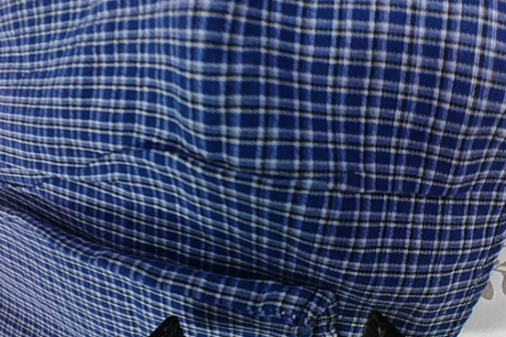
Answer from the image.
1. Where in the image do you see the shirt, and how far from the camera (in cm)?
(249, 91), 7.3 cm
